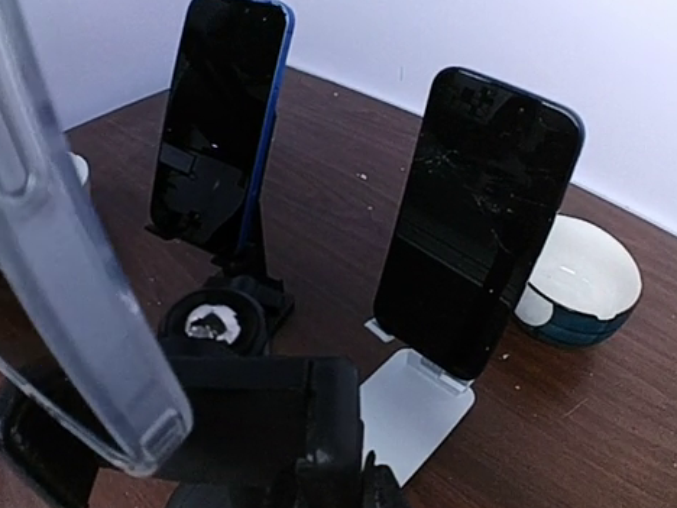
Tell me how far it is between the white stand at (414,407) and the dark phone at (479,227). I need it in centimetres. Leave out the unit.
15.0
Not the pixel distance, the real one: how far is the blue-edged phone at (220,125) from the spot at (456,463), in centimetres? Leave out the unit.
24.9
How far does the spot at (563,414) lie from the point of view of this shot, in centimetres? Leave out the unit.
31.3
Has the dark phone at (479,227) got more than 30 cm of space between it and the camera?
No
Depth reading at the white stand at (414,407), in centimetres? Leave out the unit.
31.0
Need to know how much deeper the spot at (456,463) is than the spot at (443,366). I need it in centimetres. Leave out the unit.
3.8
